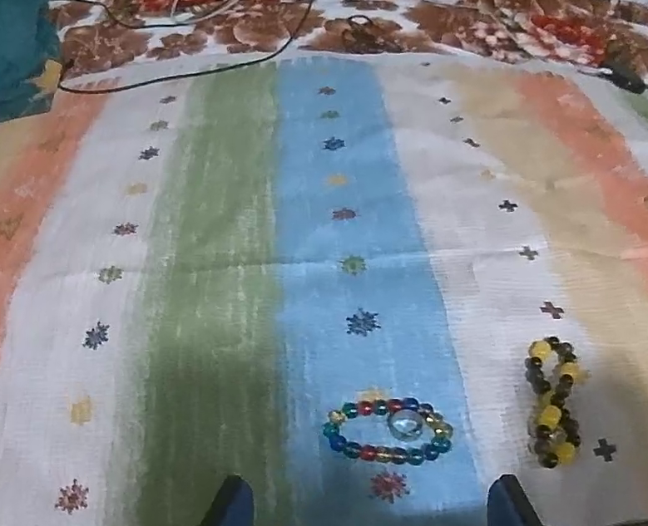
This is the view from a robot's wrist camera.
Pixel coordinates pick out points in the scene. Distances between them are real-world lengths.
Measure pixel (150, 328) to pixel (60, 254), straight line.
=> Around 0.130 m, point to point.
In this picture, how far from the camera is pixel (4, 398)?
=> 0.298 m from the camera.
So how far away from us is pixel (211, 439) in this picture?
=> 0.281 m or so.
How far into the scene is pixel (534, 481), counting from the camera?
=> It's roughly 0.261 m from the lens.
How far away from the viewer does pixel (150, 328) sit?
=> 0.341 m or so.
